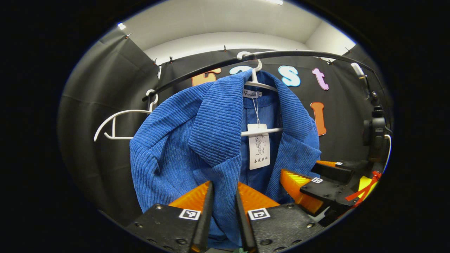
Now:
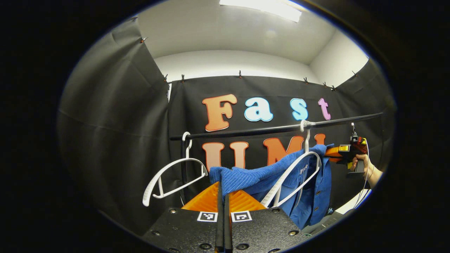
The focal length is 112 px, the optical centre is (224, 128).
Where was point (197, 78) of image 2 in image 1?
[183, 57]
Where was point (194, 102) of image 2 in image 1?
[181, 76]
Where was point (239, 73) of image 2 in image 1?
[224, 48]
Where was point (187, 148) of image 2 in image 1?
[151, 103]
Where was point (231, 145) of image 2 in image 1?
hidden
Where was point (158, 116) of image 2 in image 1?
hidden
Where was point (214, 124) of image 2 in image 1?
hidden
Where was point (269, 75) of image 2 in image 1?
[257, 47]
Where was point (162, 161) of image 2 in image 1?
hidden
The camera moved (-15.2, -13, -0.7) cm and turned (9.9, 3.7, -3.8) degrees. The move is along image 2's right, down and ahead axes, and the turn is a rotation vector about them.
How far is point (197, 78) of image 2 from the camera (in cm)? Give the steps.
Same point in image 1: (183, 57)
Lens distortion: too large to triangulate
Estimated depth ≈ 99.4 cm
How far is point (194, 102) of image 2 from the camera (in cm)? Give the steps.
Same point in image 1: (181, 76)
Lens distortion: too large to triangulate
Estimated depth ≈ 89.5 cm
